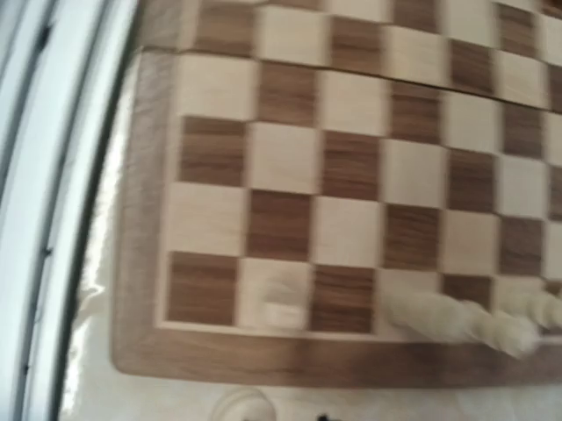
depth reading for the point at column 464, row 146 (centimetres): 20.6
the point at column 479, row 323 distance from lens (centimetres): 17.6
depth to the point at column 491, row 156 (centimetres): 20.8
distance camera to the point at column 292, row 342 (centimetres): 19.0
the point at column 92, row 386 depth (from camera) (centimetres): 20.0
